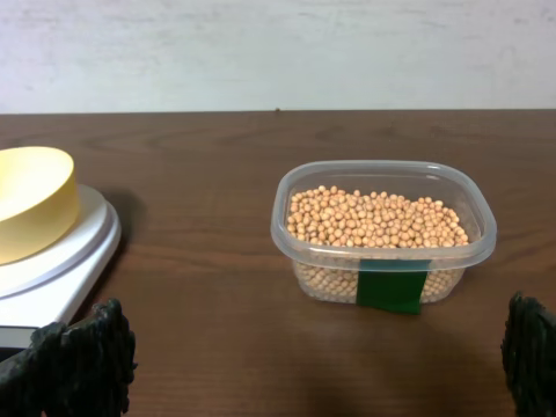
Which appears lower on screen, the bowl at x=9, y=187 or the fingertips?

In the image, the fingertips appear lower than the bowl at x=9, y=187.

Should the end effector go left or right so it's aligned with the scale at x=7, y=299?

It's left for the scale at x=7, y=299.

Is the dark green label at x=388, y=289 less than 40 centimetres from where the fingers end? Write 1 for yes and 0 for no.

1

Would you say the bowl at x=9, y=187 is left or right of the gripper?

Left!

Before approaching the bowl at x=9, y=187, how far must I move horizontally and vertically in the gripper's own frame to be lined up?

The alignment correction needed for the bowl at x=9, y=187 in the end effector's frame is 10.6 inches to the left and 2.0 inches down.

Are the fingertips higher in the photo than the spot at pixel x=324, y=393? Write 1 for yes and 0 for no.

1.

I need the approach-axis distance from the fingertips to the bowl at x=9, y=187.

Approx. 9.2 inches.

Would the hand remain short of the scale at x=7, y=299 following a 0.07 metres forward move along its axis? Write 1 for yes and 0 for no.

1

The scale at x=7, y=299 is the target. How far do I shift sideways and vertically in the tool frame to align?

In the gripper's own frame, pointing the fingers straight at the scale at x=7, y=299 calls for a shift of 9.0 inches to the left and 4.3 inches down.

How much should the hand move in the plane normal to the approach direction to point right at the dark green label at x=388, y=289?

Move 2.2 inches to the right and 3.8 inches down.

